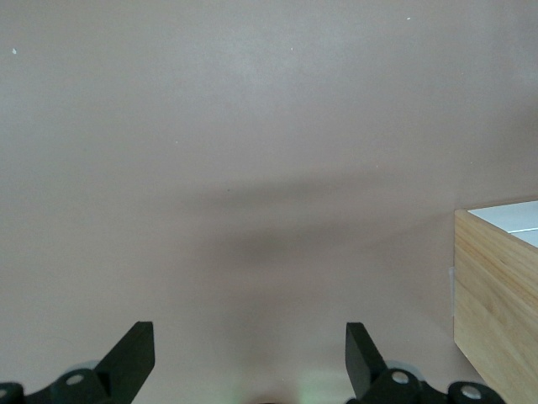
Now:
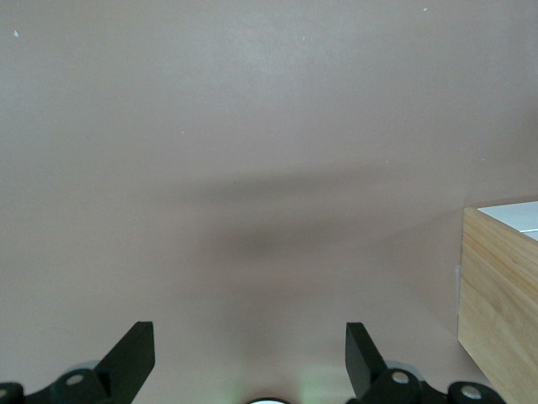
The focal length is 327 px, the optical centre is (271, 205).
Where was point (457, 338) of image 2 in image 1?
[453, 340]
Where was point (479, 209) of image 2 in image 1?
[469, 211]
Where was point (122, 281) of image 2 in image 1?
[120, 289]
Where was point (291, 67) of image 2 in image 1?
[280, 77]
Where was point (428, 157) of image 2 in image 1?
[417, 161]
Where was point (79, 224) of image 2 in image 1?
[78, 234]
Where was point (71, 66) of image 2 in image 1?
[68, 80]
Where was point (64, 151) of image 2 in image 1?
[62, 163]
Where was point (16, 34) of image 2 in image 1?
[14, 51]
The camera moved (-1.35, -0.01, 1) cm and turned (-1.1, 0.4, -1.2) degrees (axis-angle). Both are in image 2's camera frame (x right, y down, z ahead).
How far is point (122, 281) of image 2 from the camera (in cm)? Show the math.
In image 1: (120, 289)
Lens distortion: small
Corrected for the turn = (120, 289) rotated by (1.1, -0.4, 1.2) degrees = (116, 279)
Parallax in x = 116 − 122 = -6 px, too small to triangulate
Estimated depth ≈ 56.6 cm
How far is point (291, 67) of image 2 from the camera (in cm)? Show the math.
In image 1: (280, 77)
Lens distortion: small
Corrected for the turn = (280, 77) rotated by (1.1, -0.4, 1.2) degrees = (281, 70)
Parallax in x = 281 − 291 = -10 px
Pixels from centre = 281 − 271 = 10 px
Depth = (focal length × move right − pixels from centre × move ahead) ÷ parallax = (327 × (-1.35) − 10 × 1) ÷ (-10) = (-441.45 − 10) ÷ (-10) = -451.45 ÷ (-10) = 45.1 cm
